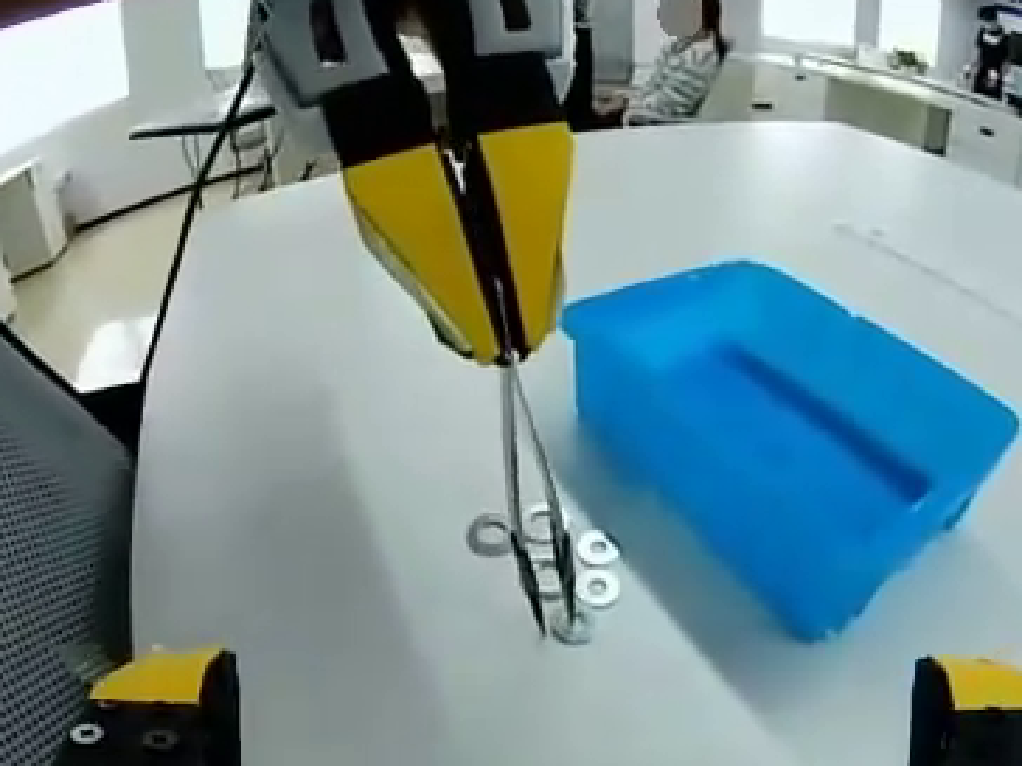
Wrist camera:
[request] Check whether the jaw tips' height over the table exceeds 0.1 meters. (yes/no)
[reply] no
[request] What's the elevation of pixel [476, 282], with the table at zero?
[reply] 0.122 meters
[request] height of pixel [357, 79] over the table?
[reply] 0.162 meters
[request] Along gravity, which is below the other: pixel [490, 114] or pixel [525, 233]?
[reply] pixel [525, 233]
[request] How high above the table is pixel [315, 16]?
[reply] 0.180 meters
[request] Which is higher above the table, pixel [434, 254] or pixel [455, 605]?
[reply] pixel [434, 254]
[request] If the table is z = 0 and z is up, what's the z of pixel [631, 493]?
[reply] 0.000 meters
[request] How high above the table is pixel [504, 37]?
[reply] 0.168 meters
